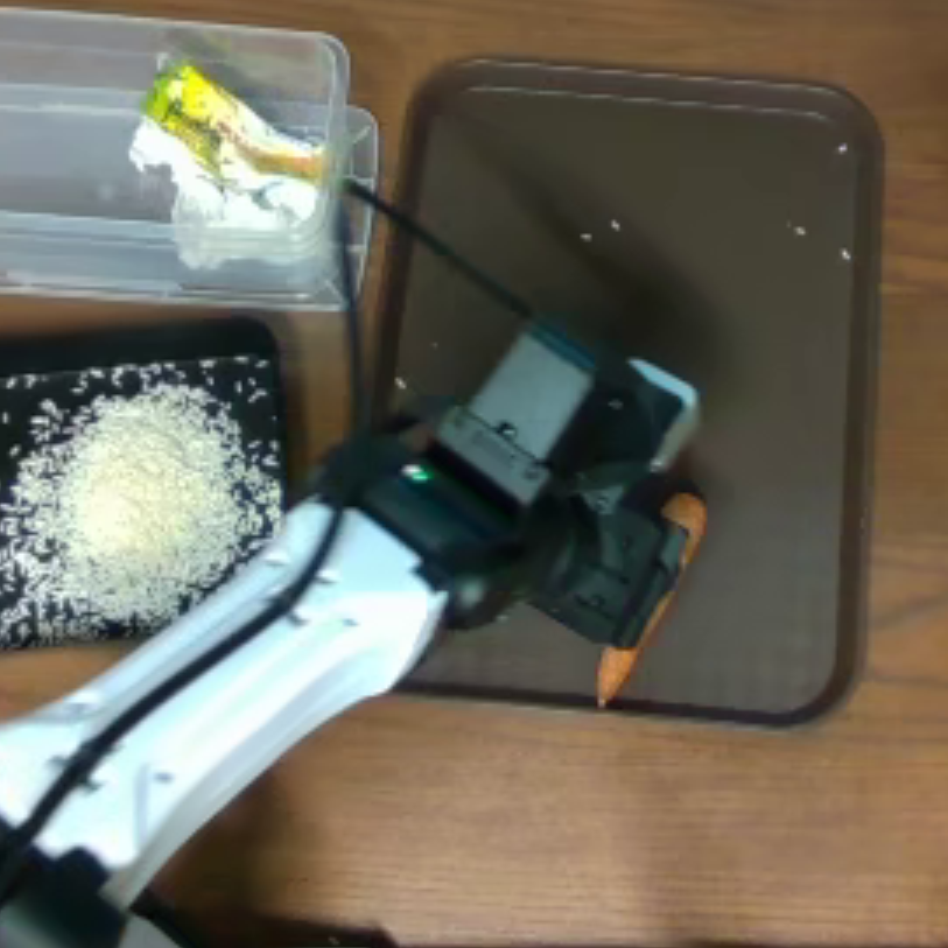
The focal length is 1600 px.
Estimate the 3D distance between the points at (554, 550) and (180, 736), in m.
0.25
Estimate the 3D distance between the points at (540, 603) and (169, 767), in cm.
30.8
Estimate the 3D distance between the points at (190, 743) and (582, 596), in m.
0.30
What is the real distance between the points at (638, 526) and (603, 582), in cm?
3.1
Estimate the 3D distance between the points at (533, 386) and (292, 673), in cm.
17.3
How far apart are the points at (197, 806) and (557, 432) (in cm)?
21.5
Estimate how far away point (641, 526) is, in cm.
74.4
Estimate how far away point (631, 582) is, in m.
0.74
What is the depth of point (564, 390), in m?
0.64
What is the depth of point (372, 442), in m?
0.61
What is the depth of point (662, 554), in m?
0.74
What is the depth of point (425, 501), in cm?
59.7
